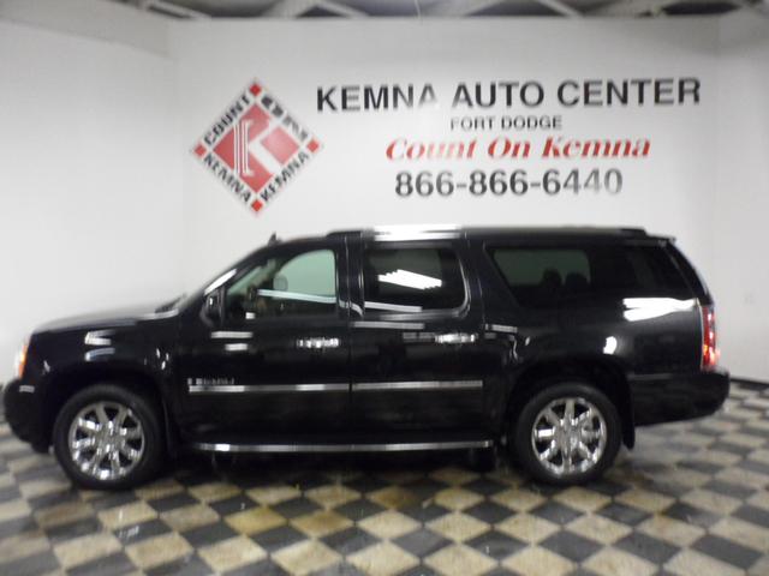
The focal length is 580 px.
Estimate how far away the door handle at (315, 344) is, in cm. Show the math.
Endpoints: (295, 343), (340, 343)
Real size ≈ 31.8 cm
Size in the image = 340 - 295 = 45 px
Depth = focal length × real size / size in the image = 580 × 31.8 / 45 = 409.9 cm
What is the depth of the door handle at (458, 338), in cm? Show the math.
Endpoints: (434, 338), (477, 338)
Real size ≈ 31.1 cm
Size in the image = 477 - 434 = 43 px
Depth = focal length × real size / size in the image = 580 × 31.1 / 43 = 419.5 cm
